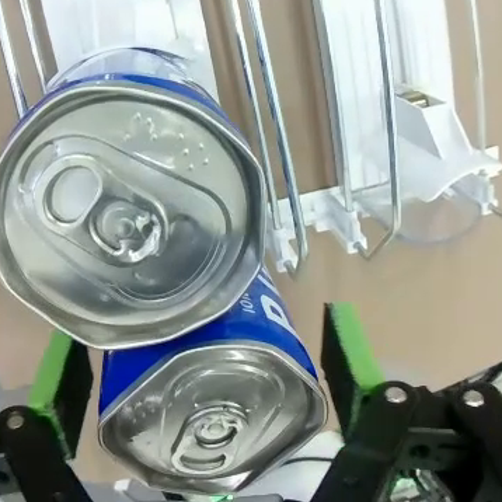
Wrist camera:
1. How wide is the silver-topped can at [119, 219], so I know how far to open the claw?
About 5.1 cm.
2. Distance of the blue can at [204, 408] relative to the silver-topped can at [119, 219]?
4.7 cm
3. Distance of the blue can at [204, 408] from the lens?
Approximately 10.3 cm.
